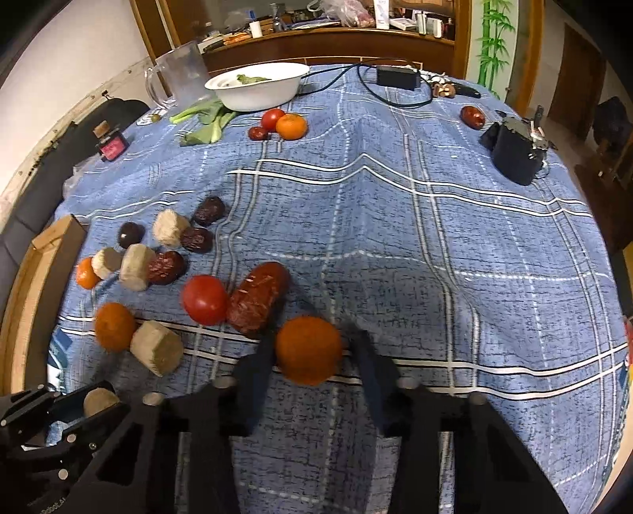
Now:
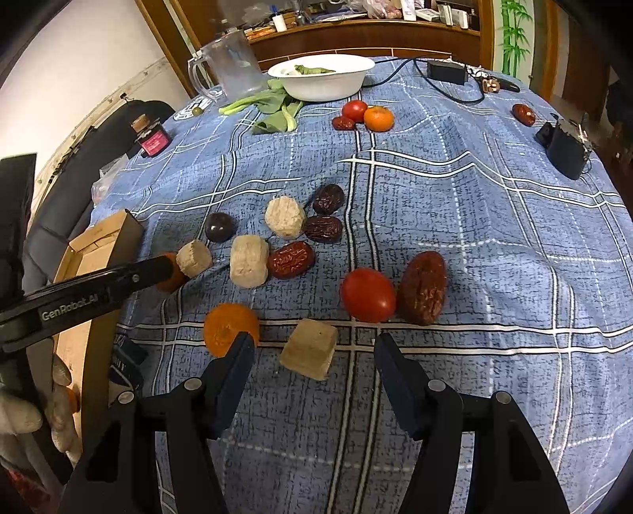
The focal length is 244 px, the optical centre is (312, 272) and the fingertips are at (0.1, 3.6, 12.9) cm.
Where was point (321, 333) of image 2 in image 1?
[154, 334]
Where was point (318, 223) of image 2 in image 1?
[189, 235]
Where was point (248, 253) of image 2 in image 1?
[133, 261]
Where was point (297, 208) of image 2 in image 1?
[176, 221]
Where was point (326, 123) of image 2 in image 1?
[245, 134]
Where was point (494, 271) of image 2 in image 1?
[358, 288]
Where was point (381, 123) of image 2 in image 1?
[289, 131]
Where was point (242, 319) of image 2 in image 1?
[118, 317]
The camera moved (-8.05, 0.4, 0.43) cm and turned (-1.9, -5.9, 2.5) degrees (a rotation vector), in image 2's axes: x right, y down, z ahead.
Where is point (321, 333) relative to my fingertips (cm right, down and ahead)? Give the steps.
Match in image 1: (154, 334)
Lens distortion: too large to triangulate
Depth ≈ 12.0 cm
Right of the camera = (x − centre x) × depth / focal length = (321 − 312) × 12.0 / 244 = 0.4 cm
Down from the camera = (y − centre y) × depth / focal length = (333 − 272) × 12.0 / 244 = 3.0 cm
From the fingertips = (right, down, depth) − fingertips = (0.4, 3.0, 12.0) − (0.1, 3.6, 12.9) = (0.3, -0.6, -0.9) cm
Between the fingers? yes
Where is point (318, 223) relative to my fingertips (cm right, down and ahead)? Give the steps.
Match in image 1: (189, 235)
Lens distortion: too large to triangulate
Depth ≈ 16.8 cm
Right of the camera = (x − centre x) × depth / focal length = (318 − 312) × 16.8 / 244 = 0.4 cm
Down from the camera = (y − centre y) × depth / focal length = (223 − 272) × 16.8 / 244 = -3.4 cm
From the fingertips = (right, down, depth) − fingertips = (0.4, -3.4, 16.8) − (0.1, 3.6, 12.9) = (0.3, -7.0, 3.9) cm
Between the fingers? no
